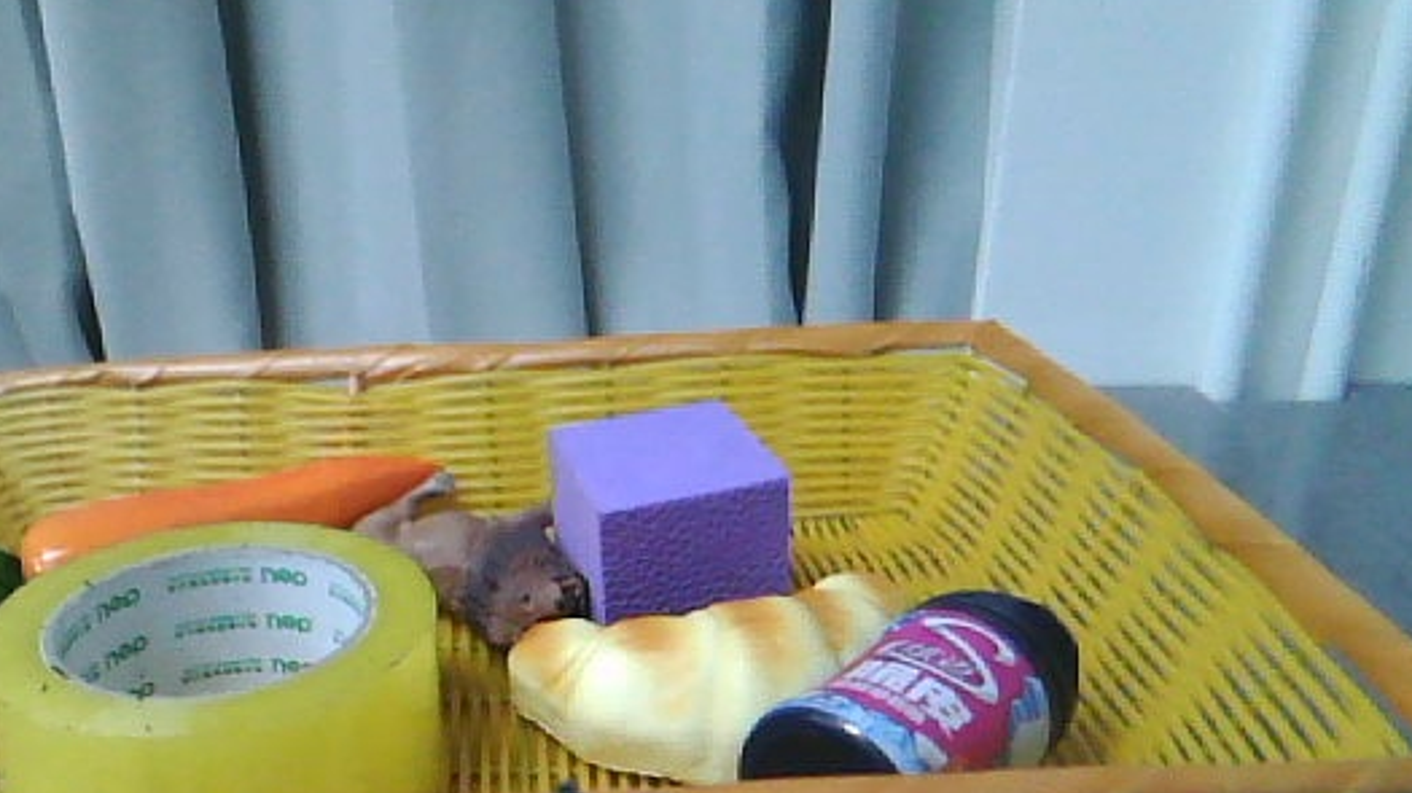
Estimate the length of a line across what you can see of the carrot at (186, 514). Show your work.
True size ≈ 13.2 cm
Edges: (23, 541), (429, 476)
Size in the image = √((429 - 23)² + (541 - 476)²) = 411 px
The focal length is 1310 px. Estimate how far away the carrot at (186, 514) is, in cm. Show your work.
Depth = focal length · true size / size in the image = 1310 · 13.2 / 411 = 42.1 cm
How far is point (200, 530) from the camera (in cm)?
37.8
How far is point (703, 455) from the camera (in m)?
0.395
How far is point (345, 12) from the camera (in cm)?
58.9
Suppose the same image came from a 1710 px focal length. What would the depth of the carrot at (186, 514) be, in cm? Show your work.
Depth = focal length · true size / size in the image = 1710 · 13.2 / 411 = 54.9 cm
